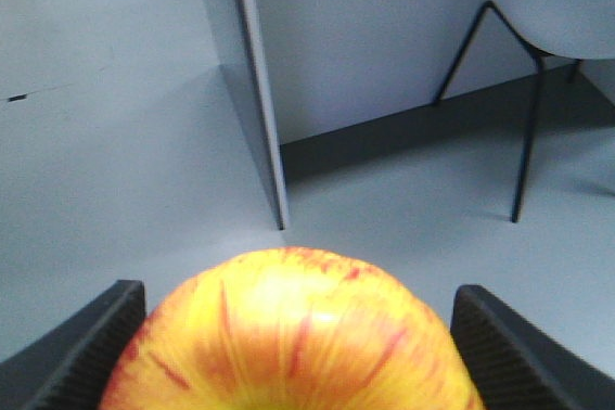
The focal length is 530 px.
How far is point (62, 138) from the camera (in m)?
1.791
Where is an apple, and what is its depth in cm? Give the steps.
Location: (290, 356)
Edge pixels: (120, 356), (459, 356)
Apparent size = 459 − 120 = 339 px
Real size ≈ 6.2 cm
Distance = focal length × real size ÷ apparent size = 530 × 6.2 ÷ 339 = 9.7 cm
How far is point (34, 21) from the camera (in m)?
2.206
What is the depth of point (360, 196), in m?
1.579
